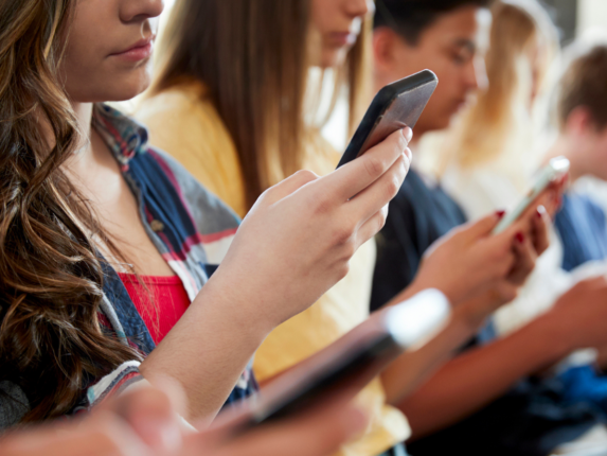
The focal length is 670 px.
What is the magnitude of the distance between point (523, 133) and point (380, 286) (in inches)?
38.8

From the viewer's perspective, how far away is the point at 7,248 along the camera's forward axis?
1.78 feet

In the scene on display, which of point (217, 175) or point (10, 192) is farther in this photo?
point (217, 175)

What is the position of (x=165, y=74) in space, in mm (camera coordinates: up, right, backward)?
(229, -206, -1012)

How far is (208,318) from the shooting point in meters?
0.51

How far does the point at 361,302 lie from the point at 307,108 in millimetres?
321

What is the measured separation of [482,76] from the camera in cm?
145

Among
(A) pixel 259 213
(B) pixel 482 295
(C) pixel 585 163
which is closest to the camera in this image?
(A) pixel 259 213

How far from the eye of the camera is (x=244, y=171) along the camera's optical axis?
3.10 feet

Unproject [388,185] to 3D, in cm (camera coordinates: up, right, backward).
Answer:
(4, 7, -55)

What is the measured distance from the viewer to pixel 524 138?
1.97 meters

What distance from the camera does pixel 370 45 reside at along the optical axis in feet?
3.84

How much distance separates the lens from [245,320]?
20.1 inches

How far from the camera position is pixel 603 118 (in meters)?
1.96

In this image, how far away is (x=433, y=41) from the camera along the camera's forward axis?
1.35 m

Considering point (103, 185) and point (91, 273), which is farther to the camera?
point (103, 185)

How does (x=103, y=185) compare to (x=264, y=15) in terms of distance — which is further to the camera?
(x=264, y=15)

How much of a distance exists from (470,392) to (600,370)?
77 centimetres

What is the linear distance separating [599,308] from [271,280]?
1034 millimetres

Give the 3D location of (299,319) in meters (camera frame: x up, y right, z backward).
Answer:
(-0.12, -0.01, -0.91)

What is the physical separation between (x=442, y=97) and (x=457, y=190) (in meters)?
0.44

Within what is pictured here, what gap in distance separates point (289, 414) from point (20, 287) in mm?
316

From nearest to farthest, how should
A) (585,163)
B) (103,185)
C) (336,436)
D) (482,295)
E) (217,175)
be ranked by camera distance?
(336,436)
(103,185)
(217,175)
(482,295)
(585,163)
